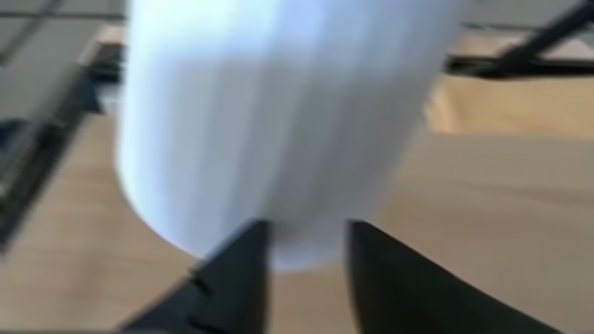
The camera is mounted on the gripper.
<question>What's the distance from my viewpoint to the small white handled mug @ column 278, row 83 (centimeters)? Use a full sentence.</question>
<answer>The camera sees the small white handled mug @ column 278, row 83 at a depth of 10.3 cm.</answer>
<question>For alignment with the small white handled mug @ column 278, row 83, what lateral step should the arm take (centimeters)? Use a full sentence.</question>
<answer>Relative to the jaws, the side-to-side position of the small white handled mug @ column 278, row 83 is 0.8 cm left.</answer>
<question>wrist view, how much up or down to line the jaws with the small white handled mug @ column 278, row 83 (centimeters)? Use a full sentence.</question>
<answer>In the gripper's frame, the small white handled mug @ column 278, row 83 sits relative to its pointing line, up or down, at 3.6 cm up.</answer>
